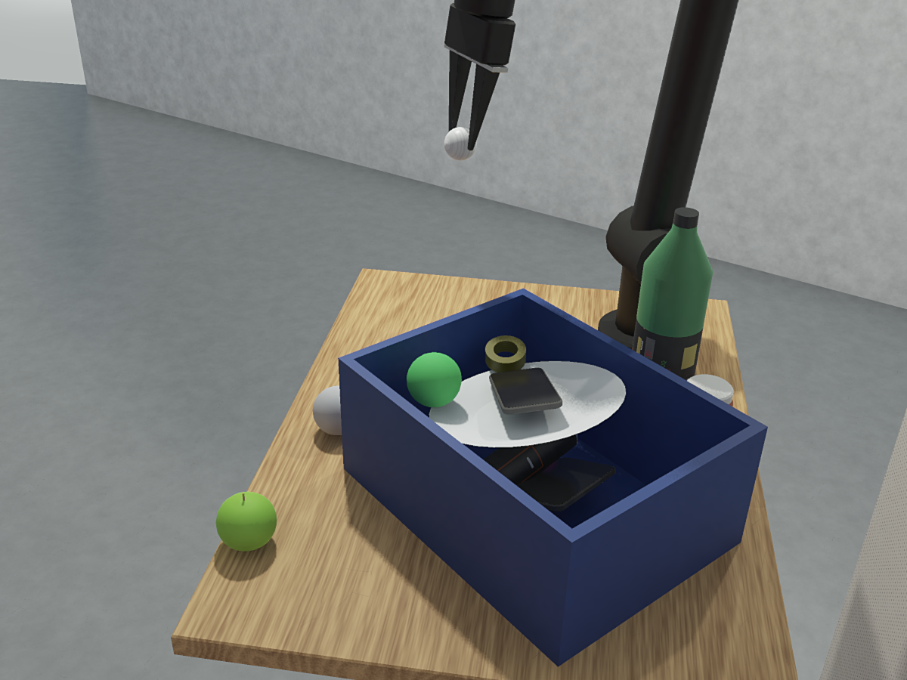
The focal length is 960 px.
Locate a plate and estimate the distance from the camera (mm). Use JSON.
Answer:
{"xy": [496, 428], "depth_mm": 1130}

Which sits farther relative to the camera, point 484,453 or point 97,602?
point 97,602

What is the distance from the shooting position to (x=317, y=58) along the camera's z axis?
4.556m

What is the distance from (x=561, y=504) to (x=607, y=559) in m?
0.112

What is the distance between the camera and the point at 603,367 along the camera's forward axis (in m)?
1.220

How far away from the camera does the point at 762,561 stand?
111.6 centimetres

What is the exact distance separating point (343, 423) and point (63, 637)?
134.3 cm

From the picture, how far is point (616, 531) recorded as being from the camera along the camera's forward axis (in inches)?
36.93

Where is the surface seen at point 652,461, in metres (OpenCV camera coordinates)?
(0.249, 0.151, 1.202)

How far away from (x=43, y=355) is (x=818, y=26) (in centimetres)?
284.3

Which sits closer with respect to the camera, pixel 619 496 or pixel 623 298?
pixel 619 496

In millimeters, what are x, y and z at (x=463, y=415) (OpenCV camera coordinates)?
(12, 92, 1172)

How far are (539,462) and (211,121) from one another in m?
4.440

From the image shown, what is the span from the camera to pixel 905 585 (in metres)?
1.646

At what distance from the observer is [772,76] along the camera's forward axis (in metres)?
3.461

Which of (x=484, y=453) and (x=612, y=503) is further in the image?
(x=484, y=453)

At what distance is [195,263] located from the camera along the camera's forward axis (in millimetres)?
3767

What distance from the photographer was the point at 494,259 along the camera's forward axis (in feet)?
12.619
